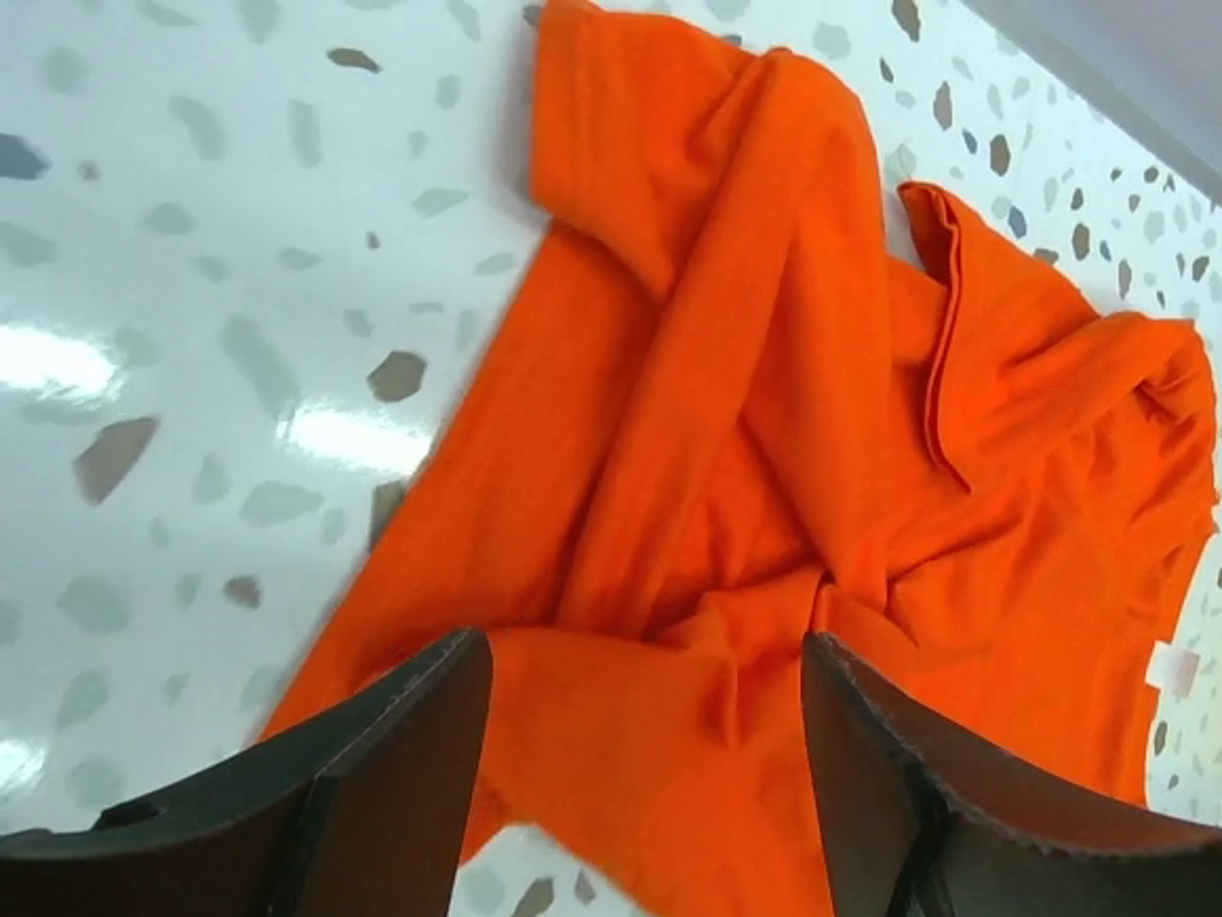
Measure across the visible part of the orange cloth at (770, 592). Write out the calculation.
Physical size ~ 30.6 cm
Endpoints: (649, 909), (927, 187)
Apparent size = sqrt((927 - 649)**2 + (909 - 187)**2) = 774 px
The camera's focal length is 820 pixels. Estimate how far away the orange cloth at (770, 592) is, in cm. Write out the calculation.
Distance from the camera = focal length * physical size / apparent size = 820 * 30.6 / 774 = 32.4 cm
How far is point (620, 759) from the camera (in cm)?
28.3
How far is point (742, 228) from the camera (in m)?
0.276
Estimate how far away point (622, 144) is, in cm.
27.1
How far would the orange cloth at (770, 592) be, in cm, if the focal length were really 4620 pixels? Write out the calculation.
Distance from the camera = focal length * physical size / apparent size = 4620 * 30.6 / 774 = 182.7 cm
